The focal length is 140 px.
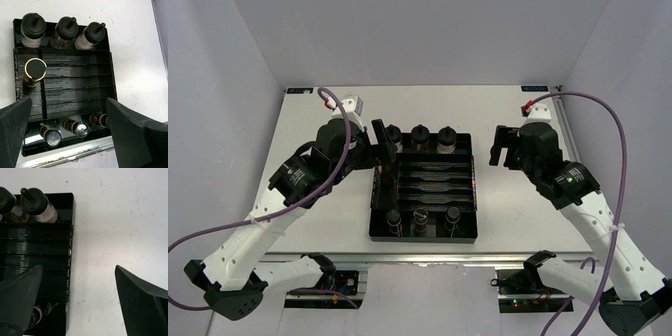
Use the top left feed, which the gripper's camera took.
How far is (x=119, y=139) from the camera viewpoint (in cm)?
10.9

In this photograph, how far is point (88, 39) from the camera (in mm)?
428

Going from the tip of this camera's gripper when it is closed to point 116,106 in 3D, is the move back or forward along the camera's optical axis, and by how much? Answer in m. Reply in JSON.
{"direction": "back", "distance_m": 0.032}

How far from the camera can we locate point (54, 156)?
43.5 cm

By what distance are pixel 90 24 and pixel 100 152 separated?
0.435 metres

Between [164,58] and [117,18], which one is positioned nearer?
[117,18]

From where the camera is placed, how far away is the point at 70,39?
401 mm

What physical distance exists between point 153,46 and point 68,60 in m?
0.468

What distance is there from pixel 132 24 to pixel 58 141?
1.967 ft

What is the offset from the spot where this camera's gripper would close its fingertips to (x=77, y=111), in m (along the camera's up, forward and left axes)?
(-0.076, 0.321, 0.006)

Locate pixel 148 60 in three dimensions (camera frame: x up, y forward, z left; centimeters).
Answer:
(11.3, 67.1, -30.5)

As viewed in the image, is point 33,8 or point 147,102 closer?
point 33,8

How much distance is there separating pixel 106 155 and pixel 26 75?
0.414 m

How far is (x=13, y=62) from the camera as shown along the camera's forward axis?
1.342 feet

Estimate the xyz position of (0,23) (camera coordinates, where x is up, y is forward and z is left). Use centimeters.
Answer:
(18.9, 40.7, 26.1)

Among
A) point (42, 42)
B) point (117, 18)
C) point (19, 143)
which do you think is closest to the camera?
point (19, 143)

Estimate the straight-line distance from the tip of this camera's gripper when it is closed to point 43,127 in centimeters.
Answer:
30.1

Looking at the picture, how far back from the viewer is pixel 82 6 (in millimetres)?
549

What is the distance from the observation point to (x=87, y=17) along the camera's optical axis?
0.554 m

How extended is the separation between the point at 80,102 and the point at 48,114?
0.116 m

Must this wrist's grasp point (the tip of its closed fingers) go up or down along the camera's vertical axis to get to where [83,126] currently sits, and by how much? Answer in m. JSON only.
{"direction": "down", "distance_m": 0.093}

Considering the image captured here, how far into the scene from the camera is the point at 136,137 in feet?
0.264

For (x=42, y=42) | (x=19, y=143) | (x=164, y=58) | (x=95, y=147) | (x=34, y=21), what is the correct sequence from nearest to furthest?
1. (x=19, y=143)
2. (x=34, y=21)
3. (x=42, y=42)
4. (x=95, y=147)
5. (x=164, y=58)

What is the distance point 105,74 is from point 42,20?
0.909 ft

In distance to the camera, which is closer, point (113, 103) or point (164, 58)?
point (113, 103)

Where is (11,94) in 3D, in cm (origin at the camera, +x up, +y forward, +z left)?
(-3.1, 39.5, 21.7)

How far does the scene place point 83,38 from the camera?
442 mm
